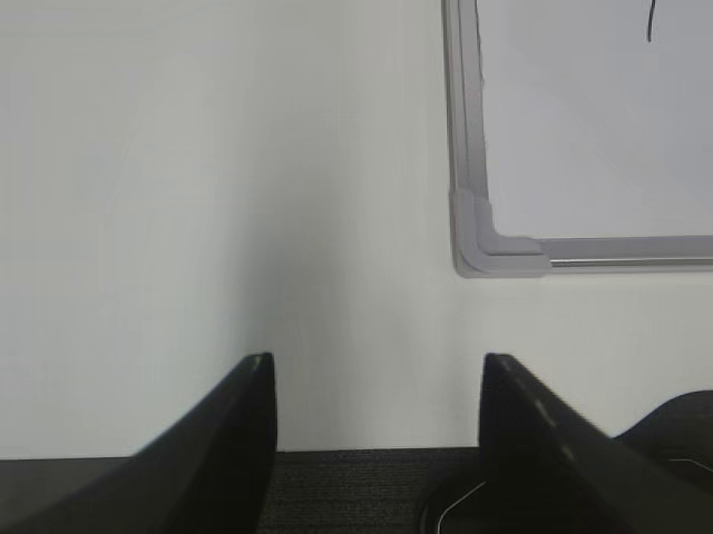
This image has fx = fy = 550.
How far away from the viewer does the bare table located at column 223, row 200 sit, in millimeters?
328 mm
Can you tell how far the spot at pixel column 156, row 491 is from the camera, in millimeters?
72 mm
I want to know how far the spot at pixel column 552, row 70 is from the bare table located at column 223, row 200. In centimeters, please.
21.0 cm
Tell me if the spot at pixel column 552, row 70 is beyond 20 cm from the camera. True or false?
true
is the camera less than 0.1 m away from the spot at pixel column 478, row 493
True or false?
false
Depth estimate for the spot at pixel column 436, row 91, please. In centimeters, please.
33.4 cm
